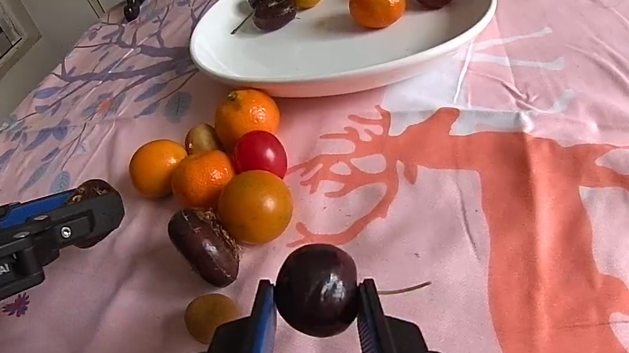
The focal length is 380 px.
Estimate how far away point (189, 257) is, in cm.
16.3
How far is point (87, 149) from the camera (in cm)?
29.8
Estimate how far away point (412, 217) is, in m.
0.181
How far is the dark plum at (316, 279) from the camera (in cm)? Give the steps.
Physical size ≈ 3.0 cm
Edge pixels: (316, 244), (316, 337)
Size in pixels = 337 − 244 = 93 px
Depth = focal length × physical size / size in pixels = 380 × 3.0 / 93 = 12.3 cm
